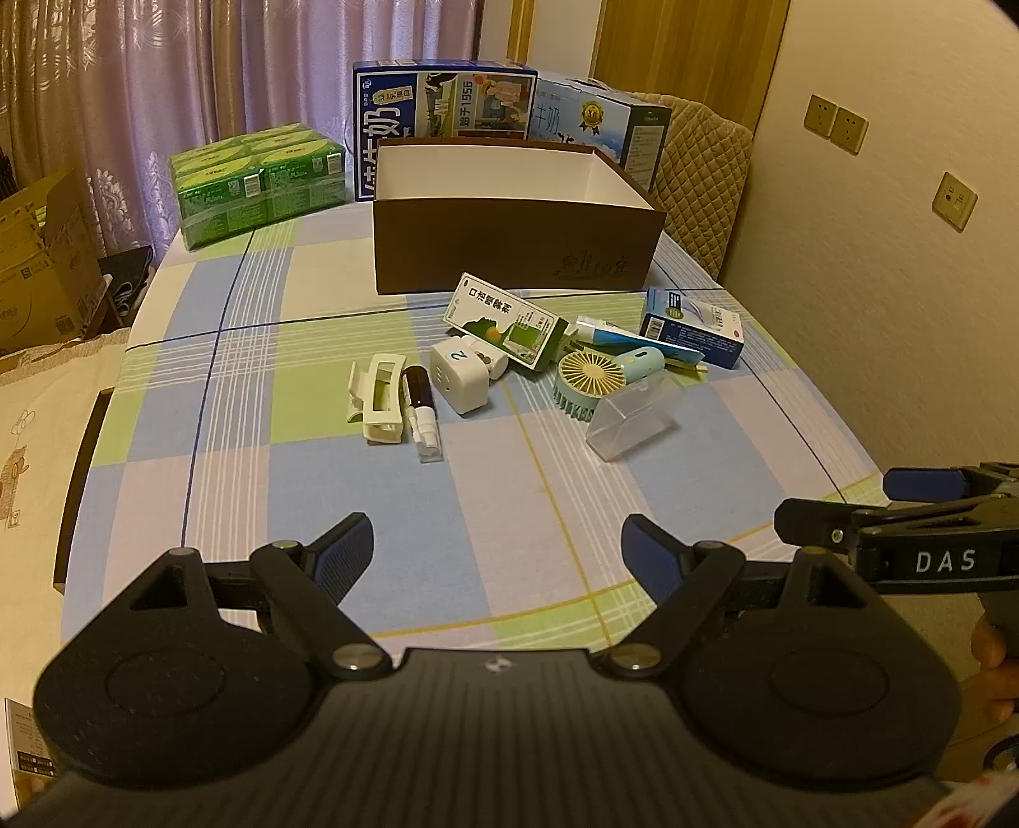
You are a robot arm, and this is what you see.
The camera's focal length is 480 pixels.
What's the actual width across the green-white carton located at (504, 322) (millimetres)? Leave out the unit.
52
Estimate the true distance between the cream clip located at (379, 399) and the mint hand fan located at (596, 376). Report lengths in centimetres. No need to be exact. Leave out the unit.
19
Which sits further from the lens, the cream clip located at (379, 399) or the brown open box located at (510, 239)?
brown open box
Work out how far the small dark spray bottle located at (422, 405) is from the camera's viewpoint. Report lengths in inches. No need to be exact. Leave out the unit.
16
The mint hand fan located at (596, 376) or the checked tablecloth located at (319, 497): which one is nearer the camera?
checked tablecloth
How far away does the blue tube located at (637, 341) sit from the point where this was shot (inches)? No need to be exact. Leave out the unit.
19
